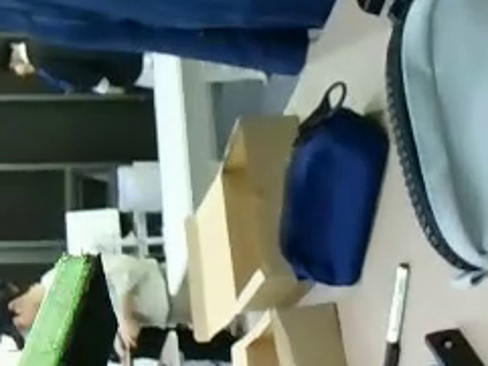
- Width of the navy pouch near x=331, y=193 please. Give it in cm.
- I'd put it at 10.1 cm.
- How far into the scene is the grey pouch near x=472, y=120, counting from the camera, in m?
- I'd say 0.504 m.
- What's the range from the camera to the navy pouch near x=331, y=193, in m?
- It's roughly 0.781 m from the lens.
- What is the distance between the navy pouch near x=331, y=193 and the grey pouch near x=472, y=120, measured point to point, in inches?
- 11.9 in or so.
